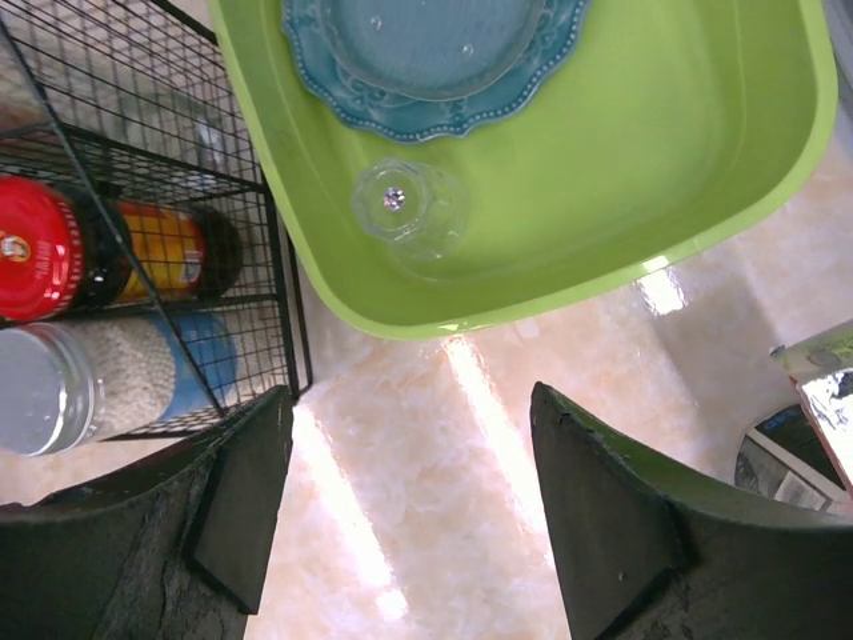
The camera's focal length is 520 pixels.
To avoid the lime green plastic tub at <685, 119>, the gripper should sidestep left.
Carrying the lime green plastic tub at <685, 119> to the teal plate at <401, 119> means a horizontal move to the left in the frame.
